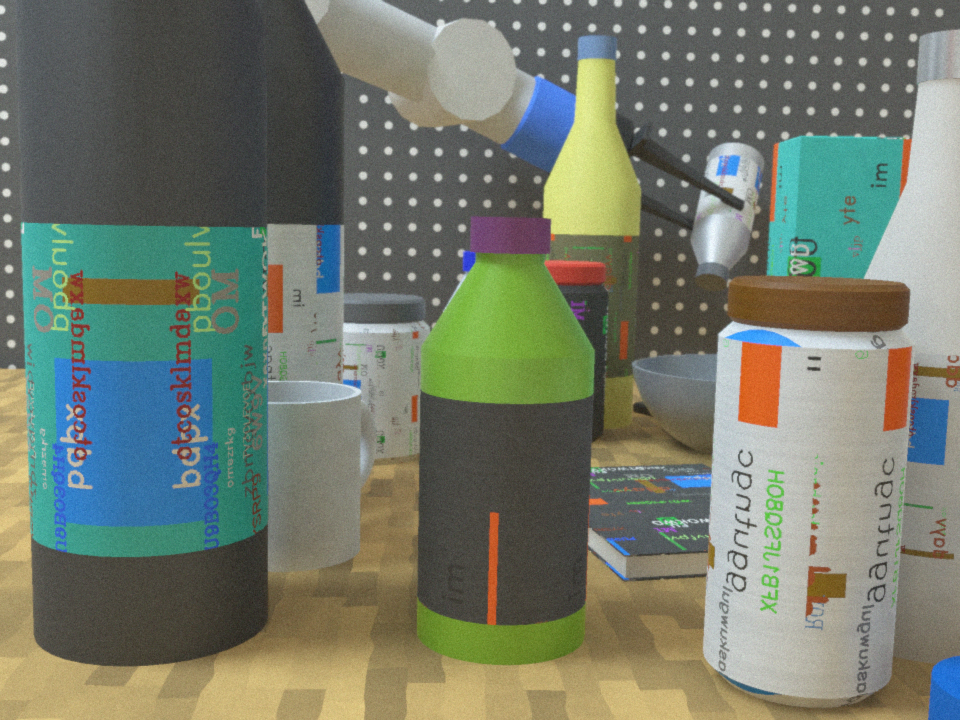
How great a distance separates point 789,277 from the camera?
394 mm

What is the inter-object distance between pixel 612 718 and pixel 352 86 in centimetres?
86.2

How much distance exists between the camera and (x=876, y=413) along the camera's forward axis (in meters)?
0.354

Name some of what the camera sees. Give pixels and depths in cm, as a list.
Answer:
- bottle [721,220]: 103.8 cm

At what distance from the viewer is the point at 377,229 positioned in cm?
112.8

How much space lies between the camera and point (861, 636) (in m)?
0.364

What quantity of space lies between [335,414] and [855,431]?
238mm

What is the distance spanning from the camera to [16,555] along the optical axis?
0.515m

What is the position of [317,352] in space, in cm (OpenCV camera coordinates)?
(-8.5, -0.4, 57.9)

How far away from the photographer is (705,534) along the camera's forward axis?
53.0 centimetres

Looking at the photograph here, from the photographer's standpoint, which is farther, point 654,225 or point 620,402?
point 654,225

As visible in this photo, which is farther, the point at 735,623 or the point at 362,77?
the point at 362,77

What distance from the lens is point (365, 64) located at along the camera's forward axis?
0.901 m

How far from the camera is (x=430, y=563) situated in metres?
0.410

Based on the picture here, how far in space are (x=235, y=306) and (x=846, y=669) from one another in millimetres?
243

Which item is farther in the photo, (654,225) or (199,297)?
(654,225)

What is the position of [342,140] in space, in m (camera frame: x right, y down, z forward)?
(-0.073, -0.117, 0.589)

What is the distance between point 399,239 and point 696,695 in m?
0.804
